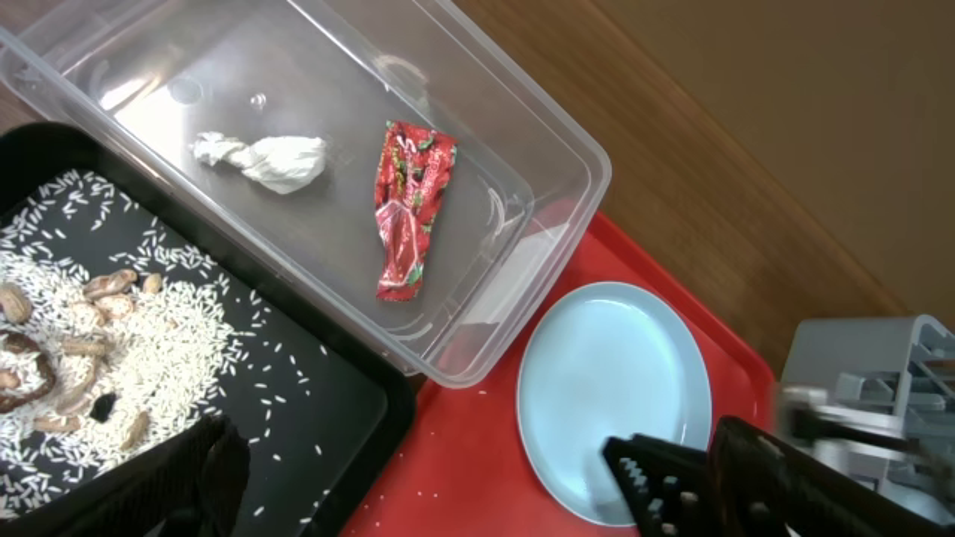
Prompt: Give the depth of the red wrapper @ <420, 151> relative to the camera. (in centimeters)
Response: Approx. 36.3 cm

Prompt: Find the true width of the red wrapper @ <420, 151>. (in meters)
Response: Approx. 0.044 m

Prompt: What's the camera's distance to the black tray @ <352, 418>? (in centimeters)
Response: Approx. 31.8 cm

